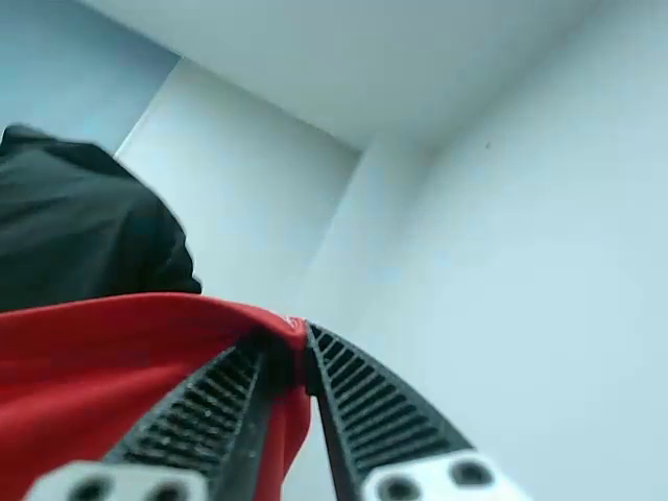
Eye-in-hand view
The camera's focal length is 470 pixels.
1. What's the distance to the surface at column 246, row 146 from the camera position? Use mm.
Around 1556 millimeters
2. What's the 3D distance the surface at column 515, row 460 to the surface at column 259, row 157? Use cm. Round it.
Around 121 centimeters
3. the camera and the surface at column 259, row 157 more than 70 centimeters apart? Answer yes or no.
Yes
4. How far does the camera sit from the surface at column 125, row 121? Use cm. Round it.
Around 146 centimeters
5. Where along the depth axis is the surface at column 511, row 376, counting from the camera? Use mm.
Around 659 millimeters
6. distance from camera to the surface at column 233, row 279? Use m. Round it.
Around 1.43 meters
